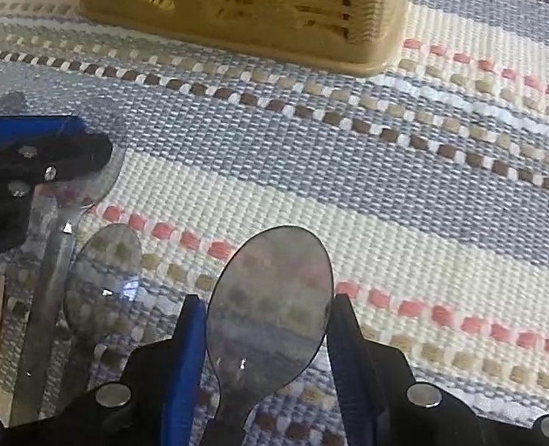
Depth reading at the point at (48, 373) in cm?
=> Approx. 16.6 cm.
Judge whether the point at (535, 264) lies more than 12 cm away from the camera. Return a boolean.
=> True
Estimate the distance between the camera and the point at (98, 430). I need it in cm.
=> Approx. 6.6 cm.
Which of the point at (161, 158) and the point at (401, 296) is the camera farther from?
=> The point at (161, 158).
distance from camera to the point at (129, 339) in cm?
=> Approx. 16.9 cm.
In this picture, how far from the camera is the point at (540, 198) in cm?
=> Approx. 17.2 cm.
